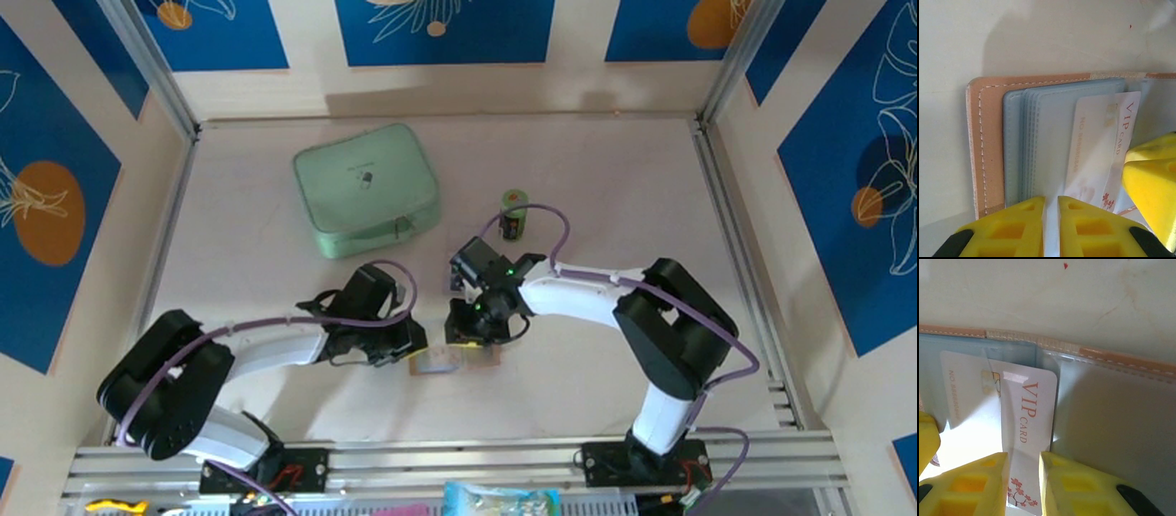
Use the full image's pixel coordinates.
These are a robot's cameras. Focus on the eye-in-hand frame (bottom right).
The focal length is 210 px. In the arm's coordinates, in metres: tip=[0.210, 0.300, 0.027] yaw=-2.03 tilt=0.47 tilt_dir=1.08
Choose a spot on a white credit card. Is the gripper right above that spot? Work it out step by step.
White credit card: at (1030, 403)
Where the gripper would land: (1028, 457)
Offset right in the image ≈ 0.001 m
Offset up in the image ≈ 0.028 m
Image right, in the arm's axes = (cos(yaw), sin(yaw)) = (cos(-2.03), sin(-2.03)) = (-0.443, -0.896)
Image up, in the arm's axes = (-sin(yaw), cos(yaw)) = (0.896, -0.443)
Move = offset right * image right + offset up * image up = 0.001 * (-0.443, -0.896) + 0.028 * (0.896, -0.443) = (0.025, -0.013) m
Target = tip + move = (0.210, 0.300) + (0.025, -0.013) = (0.235, 0.287) m
Distance to move = sqrt(0.025^2 + (-0.013)^2) = 0.028 m
Lined up (within 0.02 m)? 0.028 >= 0.02, so no
